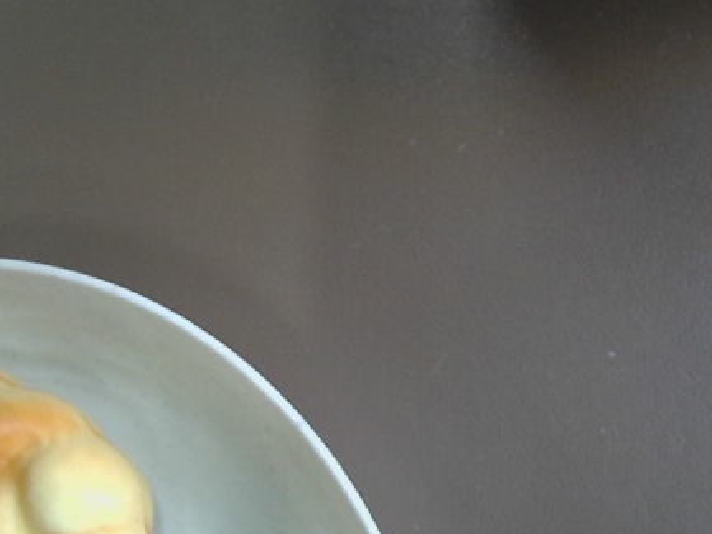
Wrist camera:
From this vantage point, how far off is the surface at column 529, row 312 in millimetres? Use a full sentence. -> The range from the camera to the surface at column 529, row 312 is 164 mm.
How far do you reckon the surface at column 592, row 45 is from the surface at column 529, row 312 in millimetres? Use a full sentence. -> The straight-line distance between the surface at column 592, row 45 and the surface at column 529, row 312 is 60 mm.
How far off is the surface at column 393, row 340 from the surface at column 388, row 84 in millimetres? Use a full sentence. -> The distance separating the surface at column 388, row 84 and the surface at column 393, row 340 is roughly 58 mm.
Say whether the surface at column 556, row 533 is located less than 100 mm from the camera that shot this. (yes/no) -> no
